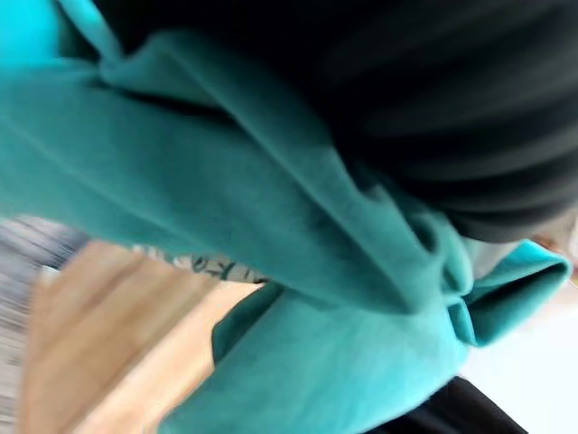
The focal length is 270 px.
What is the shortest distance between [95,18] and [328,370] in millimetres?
107

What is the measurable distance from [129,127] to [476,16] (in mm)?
73

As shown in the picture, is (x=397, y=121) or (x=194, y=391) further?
(x=194, y=391)

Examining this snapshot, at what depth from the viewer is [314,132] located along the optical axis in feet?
0.200

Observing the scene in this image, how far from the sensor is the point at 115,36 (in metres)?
0.060

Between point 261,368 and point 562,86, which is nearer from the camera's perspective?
point 562,86

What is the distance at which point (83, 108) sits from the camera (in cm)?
6.5

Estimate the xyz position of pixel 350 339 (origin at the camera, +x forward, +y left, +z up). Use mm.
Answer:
(82, -16, -34)

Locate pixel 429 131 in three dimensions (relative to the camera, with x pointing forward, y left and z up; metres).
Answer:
(0.061, -0.030, 0.021)

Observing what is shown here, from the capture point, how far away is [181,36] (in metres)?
0.055

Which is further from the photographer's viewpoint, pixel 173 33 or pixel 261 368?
pixel 261 368

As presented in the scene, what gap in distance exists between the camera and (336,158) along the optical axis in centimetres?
6.2

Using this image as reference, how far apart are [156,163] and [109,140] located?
0.040 ft

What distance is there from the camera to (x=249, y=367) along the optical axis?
3.18 inches

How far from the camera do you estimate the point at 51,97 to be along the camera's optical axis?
6.6 centimetres

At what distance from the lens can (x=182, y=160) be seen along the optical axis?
67 mm

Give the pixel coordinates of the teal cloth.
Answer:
(298,272)

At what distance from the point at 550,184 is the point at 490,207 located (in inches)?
0.53
